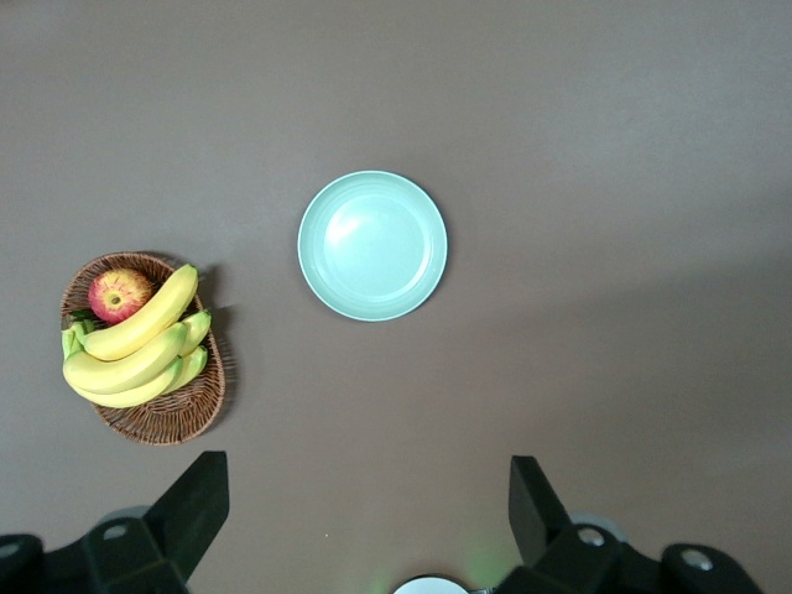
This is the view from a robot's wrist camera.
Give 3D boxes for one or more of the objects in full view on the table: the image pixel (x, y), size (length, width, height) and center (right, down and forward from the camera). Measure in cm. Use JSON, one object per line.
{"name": "turquoise plate", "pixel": [373, 245], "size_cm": [19.4, 19.2, 2.0], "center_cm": [-3.1, -6.6, 65.4]}

